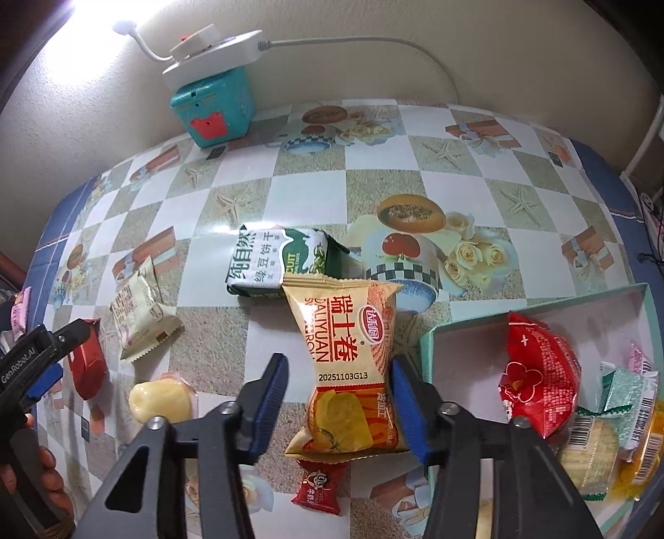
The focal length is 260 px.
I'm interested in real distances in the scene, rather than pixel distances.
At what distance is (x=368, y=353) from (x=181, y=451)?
87 mm

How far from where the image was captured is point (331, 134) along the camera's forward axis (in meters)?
0.233

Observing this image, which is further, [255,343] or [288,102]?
[288,102]

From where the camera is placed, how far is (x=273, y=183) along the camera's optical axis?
8.18 inches

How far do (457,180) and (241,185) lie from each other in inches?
7.81

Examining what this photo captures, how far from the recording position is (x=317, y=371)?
10.6 centimetres

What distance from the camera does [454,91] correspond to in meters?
0.235

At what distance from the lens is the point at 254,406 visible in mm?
79

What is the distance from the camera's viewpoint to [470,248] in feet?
0.553

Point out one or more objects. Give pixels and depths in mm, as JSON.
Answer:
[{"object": "cream packet", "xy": [140, 311], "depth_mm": 150}, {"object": "yellow Swiss-roll packet", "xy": [348, 365], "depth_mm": 109}, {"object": "yellow wrapped sweet", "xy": [159, 400], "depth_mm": 118}, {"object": "red packet", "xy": [539, 377], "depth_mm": 98}, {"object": "green-white packet", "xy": [275, 261], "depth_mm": 148}, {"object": "small red candy", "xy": [319, 489], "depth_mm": 106}]

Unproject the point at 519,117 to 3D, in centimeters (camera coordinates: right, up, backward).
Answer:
(27.2, 26.0, -23.6)

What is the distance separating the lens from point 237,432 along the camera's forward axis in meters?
0.069

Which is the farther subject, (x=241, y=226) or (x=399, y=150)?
(x=399, y=150)

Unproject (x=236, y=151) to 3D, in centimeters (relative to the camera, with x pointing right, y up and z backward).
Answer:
(-11.1, 15.7, -23.7)

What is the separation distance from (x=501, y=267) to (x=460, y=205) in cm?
6.2

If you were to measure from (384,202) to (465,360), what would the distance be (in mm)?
130

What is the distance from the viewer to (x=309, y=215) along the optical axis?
0.189 metres

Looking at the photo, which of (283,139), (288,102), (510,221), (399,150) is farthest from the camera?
(288,102)
